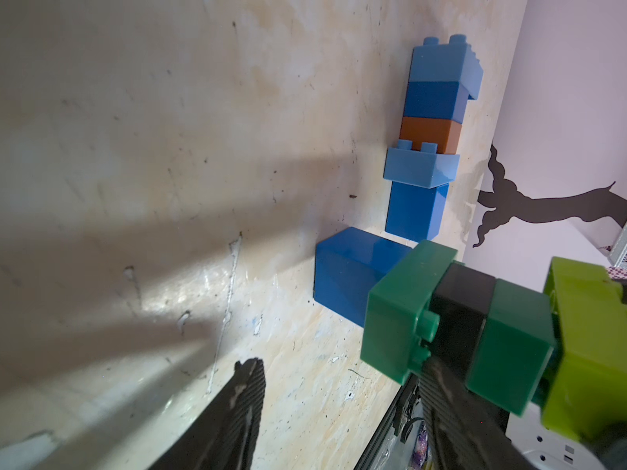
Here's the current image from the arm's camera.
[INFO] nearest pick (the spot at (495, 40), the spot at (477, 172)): The spot at (495, 40).
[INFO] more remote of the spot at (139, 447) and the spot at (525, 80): The spot at (525, 80).
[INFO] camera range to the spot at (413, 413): 43.3 cm.
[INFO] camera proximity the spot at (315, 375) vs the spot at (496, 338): The spot at (496, 338).
